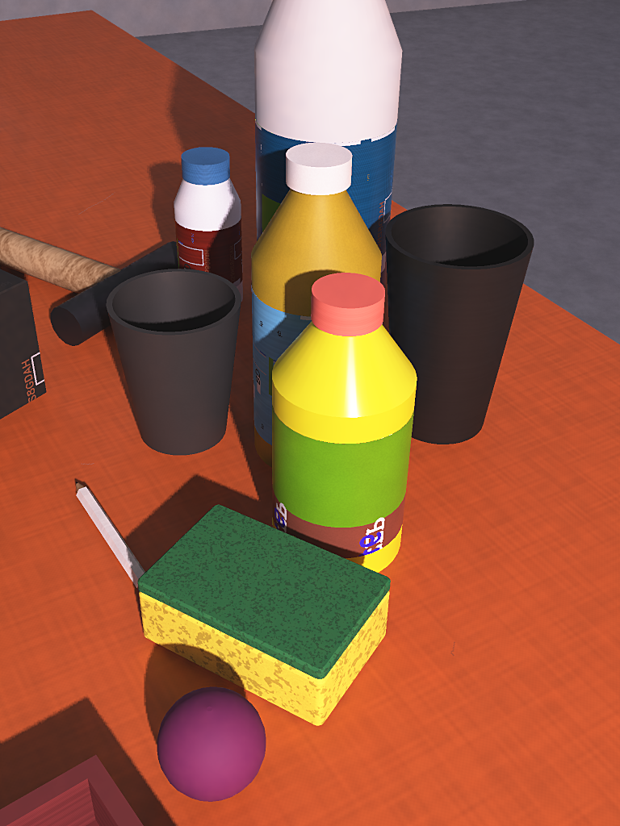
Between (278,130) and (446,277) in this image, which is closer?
(446,277)

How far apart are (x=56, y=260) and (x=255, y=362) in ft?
0.748

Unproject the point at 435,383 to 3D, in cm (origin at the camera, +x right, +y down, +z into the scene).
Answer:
(6.6, -1.5, 51.1)

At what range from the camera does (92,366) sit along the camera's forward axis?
594 millimetres

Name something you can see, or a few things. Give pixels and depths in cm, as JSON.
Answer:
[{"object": "sponge", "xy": [266, 611], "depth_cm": 39.1}, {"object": "ball", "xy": [211, 744], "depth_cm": 33.9}]

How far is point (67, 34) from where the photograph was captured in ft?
3.866

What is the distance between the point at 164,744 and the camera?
13.65 inches

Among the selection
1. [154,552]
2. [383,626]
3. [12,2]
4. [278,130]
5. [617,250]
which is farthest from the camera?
[12,2]

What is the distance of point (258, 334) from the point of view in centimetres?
48.0

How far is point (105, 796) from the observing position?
0.331m

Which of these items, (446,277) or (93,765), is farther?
(446,277)

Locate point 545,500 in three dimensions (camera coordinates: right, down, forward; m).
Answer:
(0.121, 0.045, 0.502)

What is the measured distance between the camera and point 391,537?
45.2 centimetres

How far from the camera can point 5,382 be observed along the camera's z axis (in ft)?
1.775

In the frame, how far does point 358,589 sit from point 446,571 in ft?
0.241

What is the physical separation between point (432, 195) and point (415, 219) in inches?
86.57

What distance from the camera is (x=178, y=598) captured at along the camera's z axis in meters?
0.395

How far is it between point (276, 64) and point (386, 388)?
7.27 inches
